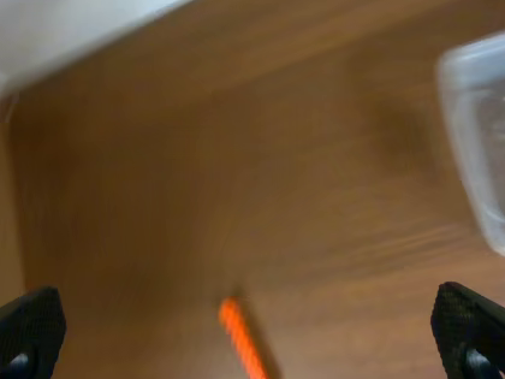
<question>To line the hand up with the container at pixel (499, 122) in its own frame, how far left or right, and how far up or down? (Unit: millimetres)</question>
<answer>261 millimeters to the right and 65 millimeters down.</answer>
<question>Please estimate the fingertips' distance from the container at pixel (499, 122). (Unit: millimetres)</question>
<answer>415 millimeters.</answer>
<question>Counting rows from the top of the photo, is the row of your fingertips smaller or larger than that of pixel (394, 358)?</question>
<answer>Smaller.</answer>
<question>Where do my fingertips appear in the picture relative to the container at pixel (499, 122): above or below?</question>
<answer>Below.</answer>
